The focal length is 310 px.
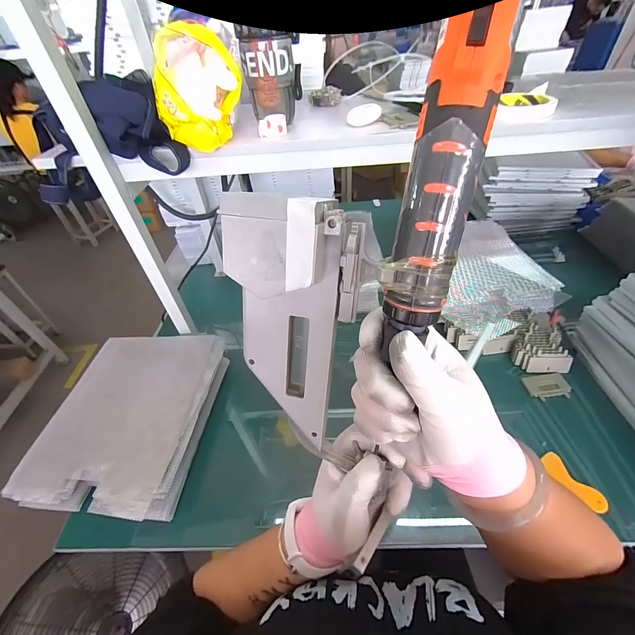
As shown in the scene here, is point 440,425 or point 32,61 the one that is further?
point 32,61

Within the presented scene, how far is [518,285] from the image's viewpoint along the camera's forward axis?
0.750 metres

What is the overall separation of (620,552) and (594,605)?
0.079 meters

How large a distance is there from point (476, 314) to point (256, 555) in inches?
25.58

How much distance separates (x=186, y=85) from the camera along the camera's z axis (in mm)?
418

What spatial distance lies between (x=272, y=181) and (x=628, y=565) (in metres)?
1.006

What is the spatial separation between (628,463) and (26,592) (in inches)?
53.13

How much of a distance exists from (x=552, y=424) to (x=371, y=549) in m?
0.714

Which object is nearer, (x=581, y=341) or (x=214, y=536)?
(x=214, y=536)

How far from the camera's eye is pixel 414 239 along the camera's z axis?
0.564ft

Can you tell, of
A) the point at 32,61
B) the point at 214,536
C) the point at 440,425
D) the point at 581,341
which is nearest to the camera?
the point at 440,425

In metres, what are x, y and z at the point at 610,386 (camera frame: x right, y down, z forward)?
(0.577, 0.135, 0.613)

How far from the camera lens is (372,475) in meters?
0.227

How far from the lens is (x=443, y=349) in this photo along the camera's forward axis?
0.206 metres

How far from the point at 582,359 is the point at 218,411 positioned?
80.1cm

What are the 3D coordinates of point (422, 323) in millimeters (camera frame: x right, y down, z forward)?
(63, 3, 187)

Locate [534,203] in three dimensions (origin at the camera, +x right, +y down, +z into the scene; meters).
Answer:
(0.680, -0.356, 0.972)

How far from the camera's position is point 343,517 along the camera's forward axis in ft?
0.781

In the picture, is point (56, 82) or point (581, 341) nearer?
point (56, 82)

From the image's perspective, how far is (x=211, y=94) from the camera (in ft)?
1.431

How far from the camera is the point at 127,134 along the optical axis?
1.516 feet

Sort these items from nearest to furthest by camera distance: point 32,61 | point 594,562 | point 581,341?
1. point 594,562
2. point 32,61
3. point 581,341

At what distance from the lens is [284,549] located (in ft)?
0.952
